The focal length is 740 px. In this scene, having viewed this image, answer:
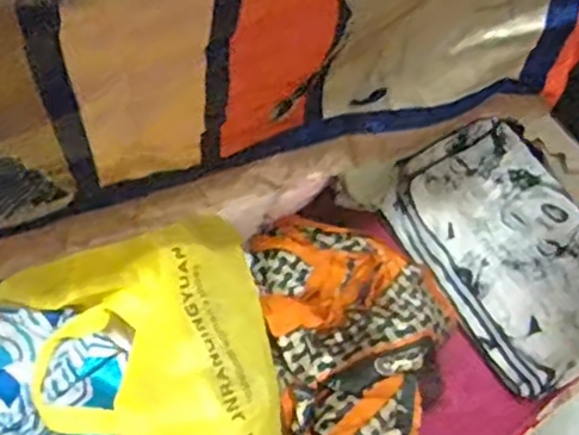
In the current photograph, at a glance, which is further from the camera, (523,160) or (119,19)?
(523,160)

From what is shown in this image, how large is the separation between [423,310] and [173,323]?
29.9 centimetres

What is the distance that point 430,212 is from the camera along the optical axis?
3.355 ft

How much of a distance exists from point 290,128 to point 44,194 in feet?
0.73

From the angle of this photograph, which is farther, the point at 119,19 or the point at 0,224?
the point at 0,224

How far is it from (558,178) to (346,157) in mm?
472

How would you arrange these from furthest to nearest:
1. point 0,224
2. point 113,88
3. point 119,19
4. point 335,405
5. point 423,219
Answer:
point 423,219
point 335,405
point 0,224
point 113,88
point 119,19

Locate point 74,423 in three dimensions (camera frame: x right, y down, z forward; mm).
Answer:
(-203, 194, 697)

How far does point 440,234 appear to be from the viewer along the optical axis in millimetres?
1012

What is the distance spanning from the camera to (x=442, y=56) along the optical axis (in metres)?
0.67

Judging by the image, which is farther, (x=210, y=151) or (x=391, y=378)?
(x=391, y=378)

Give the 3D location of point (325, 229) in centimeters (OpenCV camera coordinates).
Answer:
(4.6, 1.5, 94.3)

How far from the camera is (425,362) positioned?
0.84m

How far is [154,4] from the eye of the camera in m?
0.41

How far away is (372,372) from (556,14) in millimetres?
410

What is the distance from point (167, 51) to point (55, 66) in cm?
7.5

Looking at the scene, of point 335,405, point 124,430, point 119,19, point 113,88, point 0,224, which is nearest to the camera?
point 119,19

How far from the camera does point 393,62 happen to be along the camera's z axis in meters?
0.68

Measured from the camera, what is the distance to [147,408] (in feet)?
2.36

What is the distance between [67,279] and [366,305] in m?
0.34

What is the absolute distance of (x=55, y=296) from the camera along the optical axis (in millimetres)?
751

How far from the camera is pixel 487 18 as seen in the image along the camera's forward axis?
2.112 feet

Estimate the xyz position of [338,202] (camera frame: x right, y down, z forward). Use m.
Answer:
(0.068, -0.021, 1.018)
